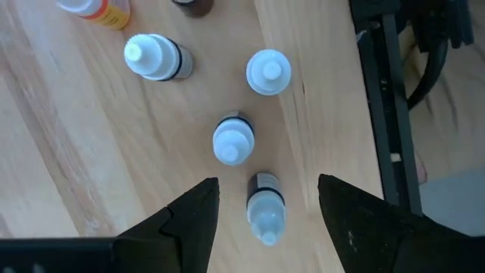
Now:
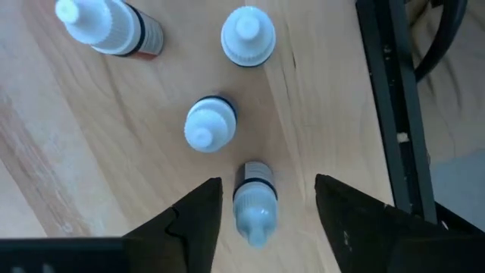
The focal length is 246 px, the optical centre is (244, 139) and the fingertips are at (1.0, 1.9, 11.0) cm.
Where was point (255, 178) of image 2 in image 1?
[266, 188]
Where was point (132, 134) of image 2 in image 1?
[159, 144]
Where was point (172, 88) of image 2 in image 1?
[197, 106]
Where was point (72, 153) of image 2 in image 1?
[105, 158]
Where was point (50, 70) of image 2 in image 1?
[92, 86]
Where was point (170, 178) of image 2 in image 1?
[189, 183]
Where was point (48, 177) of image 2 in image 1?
[82, 178]
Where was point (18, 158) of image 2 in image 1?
[58, 160]
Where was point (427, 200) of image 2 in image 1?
[416, 212]
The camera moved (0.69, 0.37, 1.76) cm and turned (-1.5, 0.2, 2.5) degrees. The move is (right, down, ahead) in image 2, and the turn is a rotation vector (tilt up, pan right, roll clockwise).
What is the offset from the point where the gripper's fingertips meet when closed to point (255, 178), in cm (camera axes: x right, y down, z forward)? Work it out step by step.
Match in image 1: (266, 188)
Lens distortion: small
With the camera's turn undone = (266, 188) rotated by (1.5, -0.2, -2.5) degrees = (267, 180)
Disparity in x = 267 - 255 = 12 px
Pixels from centre = 267 - 244 = 23 px
Depth = (focal length × move right - pixels from centre × move ahead) / disparity = (246 × 0.69 - 23 × 1.76) / 12 = (169.74 - 40.48) / 12 = 129.26 / 12 = 10.8 cm
Right of the camera = (x - centre x) × depth / focal length = (255 - 244) × 10.8 / 246 = 0.5 cm
Down from the camera = (y - centre y) × depth / focal length = (178 - 139) × 10.8 / 246 = 1.7 cm
From the fingertips = (right, down, depth) - fingertips = (0.5, 1.7, 10.8) - (1.0, 1.9, 11.0) = (-0.5, -0.2, -0.2) cm
If I closed now, would that point be between the fingertips? yes
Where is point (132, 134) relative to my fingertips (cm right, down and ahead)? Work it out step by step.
Match in image 1: (159, 144)
Lens distortion: small
With the camera's turn undone = (159, 144) rotated by (1.5, -0.2, -2.5) degrees = (158, 141)
Disparity in x = 158 - 132 = 26 px
Pixels from centre = 158 - 244 = -86 px
Depth = (focal length × move right - pixels from centre × move ahead) / disparity = (246 × 0.69 - (-86) × 1.76) / 26 = (169.74 - (-151.36)) / 26 = 321.1 / 26 = 12.4 cm
Right of the camera = (x - centre x) × depth / focal length = (132 - 244) × 12.4 / 246 = -5.6 cm
Down from the camera = (y - centre y) × depth / focal length = (134 - 139) × 12.4 / 246 = -0.3 cm
From the fingertips = (right, down, depth) - fingertips = (-5.6, -0.3, 12.4) - (1.0, 1.9, 11.0) = (-6.6, -2.2, 1.4) cm
If I closed now, would that point be between the fingertips? no
